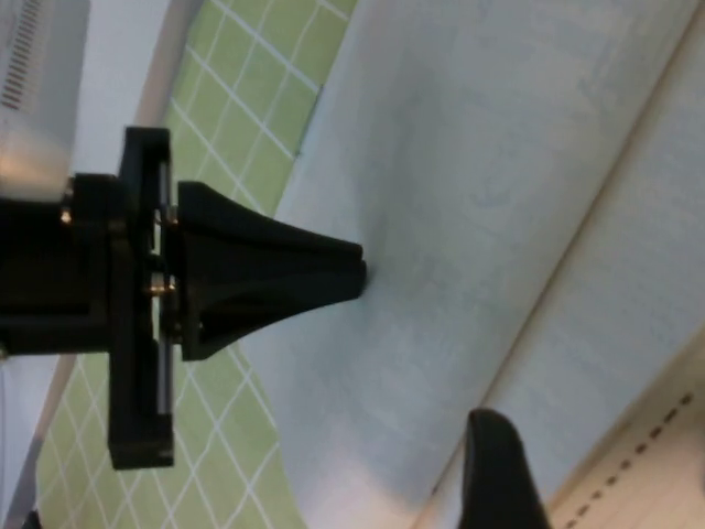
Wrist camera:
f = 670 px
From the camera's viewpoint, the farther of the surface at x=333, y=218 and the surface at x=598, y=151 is the surface at x=333, y=218.
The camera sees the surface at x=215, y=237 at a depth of 0.249 meters.
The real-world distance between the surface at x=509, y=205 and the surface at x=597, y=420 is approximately 0.077 meters.
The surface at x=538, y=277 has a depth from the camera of 0.235 meters.
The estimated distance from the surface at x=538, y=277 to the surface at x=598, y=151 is 0.046 meters.
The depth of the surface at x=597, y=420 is 0.222 meters.
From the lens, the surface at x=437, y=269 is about 0.254 meters away.
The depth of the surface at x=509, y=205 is 0.231 meters.
